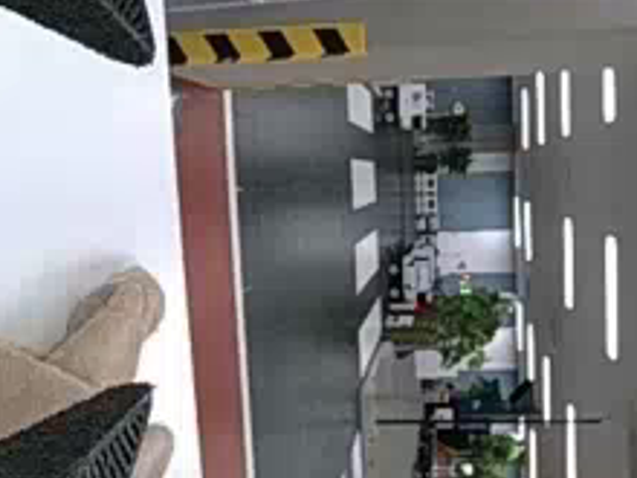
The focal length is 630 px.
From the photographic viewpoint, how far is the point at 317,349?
16.531 feet

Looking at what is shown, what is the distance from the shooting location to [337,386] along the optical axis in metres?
5.695

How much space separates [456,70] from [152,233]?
219.6 cm

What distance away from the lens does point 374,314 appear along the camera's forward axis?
8019 mm

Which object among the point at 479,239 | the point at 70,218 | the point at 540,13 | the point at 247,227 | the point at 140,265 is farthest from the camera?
the point at 479,239

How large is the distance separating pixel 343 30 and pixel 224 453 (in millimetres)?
2036

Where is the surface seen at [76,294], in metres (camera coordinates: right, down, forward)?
(-0.176, 0.040, 0.491)

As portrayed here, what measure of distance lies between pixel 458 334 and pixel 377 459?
2.567 metres

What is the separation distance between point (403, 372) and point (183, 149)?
7.011 metres

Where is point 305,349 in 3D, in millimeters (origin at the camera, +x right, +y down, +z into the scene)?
(-77, 811, 4709)

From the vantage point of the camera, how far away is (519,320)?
9567 millimetres

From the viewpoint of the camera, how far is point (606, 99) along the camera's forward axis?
6098 mm

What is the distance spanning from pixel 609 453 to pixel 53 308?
7096mm

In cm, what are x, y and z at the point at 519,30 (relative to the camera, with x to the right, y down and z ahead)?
(65.6, -68.0, 195.8)

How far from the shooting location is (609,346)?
6.374 m

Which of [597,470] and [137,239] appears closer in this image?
[137,239]

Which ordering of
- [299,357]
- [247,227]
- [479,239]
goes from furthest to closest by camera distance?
[479,239] → [299,357] → [247,227]

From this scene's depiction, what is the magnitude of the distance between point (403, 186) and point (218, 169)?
7.527m

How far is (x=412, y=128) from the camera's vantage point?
33.008 ft

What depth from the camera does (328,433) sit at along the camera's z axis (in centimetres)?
527.0

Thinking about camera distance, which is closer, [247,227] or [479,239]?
[247,227]

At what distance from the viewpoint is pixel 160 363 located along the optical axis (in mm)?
604

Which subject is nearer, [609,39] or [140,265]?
[140,265]
